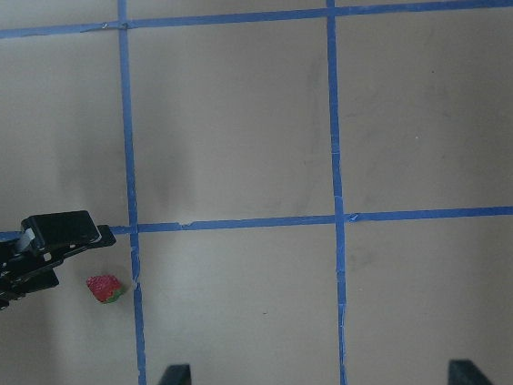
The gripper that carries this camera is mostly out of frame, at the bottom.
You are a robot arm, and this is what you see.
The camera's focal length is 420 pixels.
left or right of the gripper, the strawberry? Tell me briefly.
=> Left for the strawberry.
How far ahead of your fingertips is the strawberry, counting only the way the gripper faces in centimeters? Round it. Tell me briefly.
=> 31 centimetres forward.
